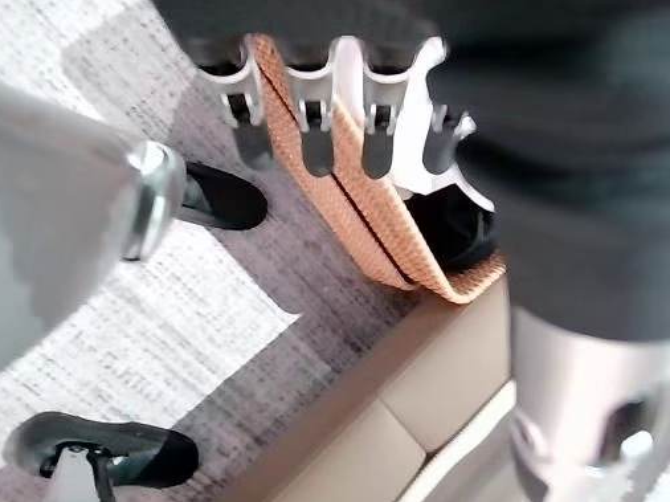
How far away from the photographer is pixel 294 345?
2.016ft

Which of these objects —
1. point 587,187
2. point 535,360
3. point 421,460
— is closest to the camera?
point 587,187

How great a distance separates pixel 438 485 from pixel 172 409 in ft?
1.257

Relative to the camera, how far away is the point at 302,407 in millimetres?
616

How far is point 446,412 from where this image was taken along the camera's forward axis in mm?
392

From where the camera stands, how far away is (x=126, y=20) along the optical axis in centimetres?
54.0

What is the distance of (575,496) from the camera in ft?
0.343

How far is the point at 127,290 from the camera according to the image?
0.552 meters

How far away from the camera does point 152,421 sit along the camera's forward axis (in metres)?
0.562

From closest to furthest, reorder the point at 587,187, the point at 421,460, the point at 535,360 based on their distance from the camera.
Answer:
the point at 587,187 < the point at 535,360 < the point at 421,460

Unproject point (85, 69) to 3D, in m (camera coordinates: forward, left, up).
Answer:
(0.529, 0.289, 0.209)

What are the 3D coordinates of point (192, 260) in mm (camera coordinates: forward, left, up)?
(574, 191, -14)

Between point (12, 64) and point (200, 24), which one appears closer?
point (200, 24)

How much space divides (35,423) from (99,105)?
400 mm

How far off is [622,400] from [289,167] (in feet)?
1.797

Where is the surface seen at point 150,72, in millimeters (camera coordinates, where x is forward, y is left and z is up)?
(549, 223, 215)

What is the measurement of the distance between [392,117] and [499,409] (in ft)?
1.132

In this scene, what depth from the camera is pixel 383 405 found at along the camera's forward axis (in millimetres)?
392

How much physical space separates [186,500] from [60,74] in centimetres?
57.1

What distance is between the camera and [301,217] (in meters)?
0.614

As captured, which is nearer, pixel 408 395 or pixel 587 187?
pixel 587 187

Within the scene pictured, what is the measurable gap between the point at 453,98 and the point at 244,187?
50.9cm

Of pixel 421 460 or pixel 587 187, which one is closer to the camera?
pixel 587 187
